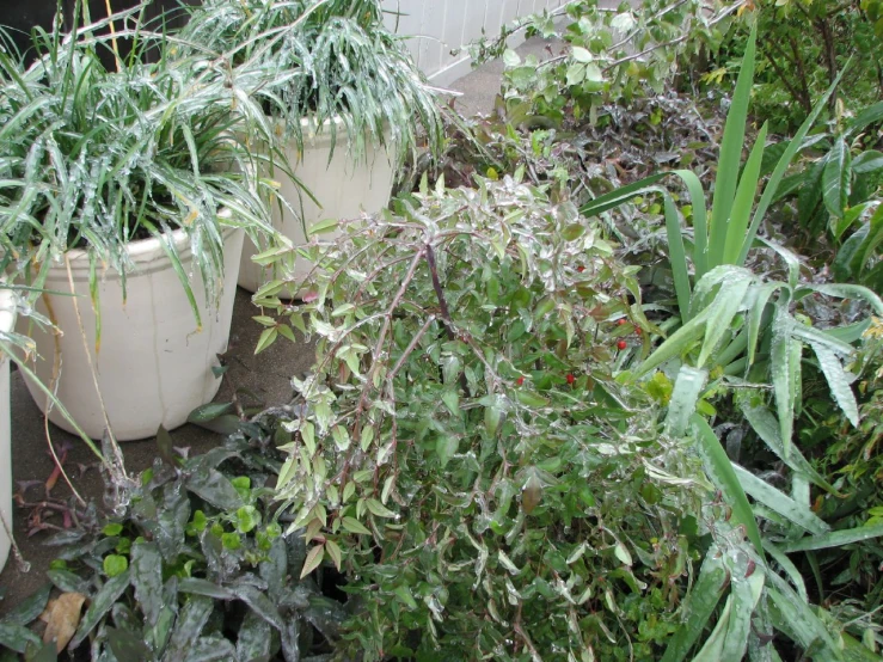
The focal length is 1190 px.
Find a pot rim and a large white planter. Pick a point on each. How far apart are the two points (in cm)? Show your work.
Pot rim: at (138, 253), depth ≈ 202.1 cm
Large white planter: at (135, 341), depth ≈ 211.7 cm
Difference across the image ≈ 15.2 cm
Depth difference = 211.7 - 202.1 = 9.6 cm
Total distance = √(difference across the image² + depth difference²) = √(15.2² + 9.6²) = 18.0 cm
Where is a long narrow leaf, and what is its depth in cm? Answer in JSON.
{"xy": [784, 169], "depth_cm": 222.8}
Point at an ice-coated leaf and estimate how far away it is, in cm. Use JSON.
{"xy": [725, 479], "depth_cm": 196.8}
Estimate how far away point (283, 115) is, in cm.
244.0
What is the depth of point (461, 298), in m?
1.832
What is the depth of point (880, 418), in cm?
208.8
